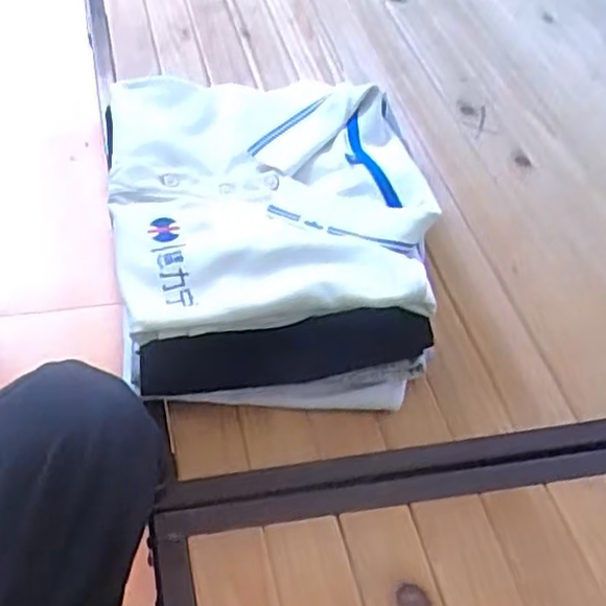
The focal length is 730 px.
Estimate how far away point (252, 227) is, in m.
0.568
